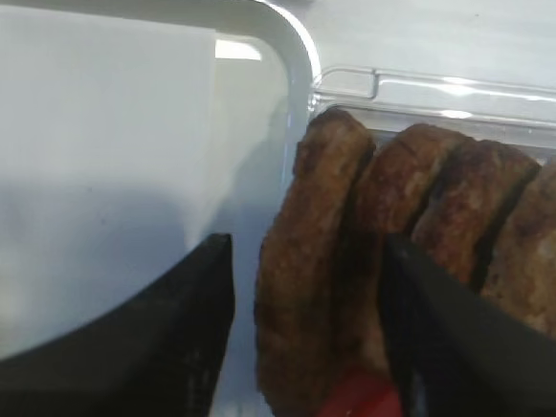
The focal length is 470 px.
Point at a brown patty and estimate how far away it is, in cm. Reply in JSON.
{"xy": [483, 178], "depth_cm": 13.5}
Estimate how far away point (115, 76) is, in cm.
19.0
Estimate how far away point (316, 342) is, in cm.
11.6
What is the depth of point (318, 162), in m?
0.12
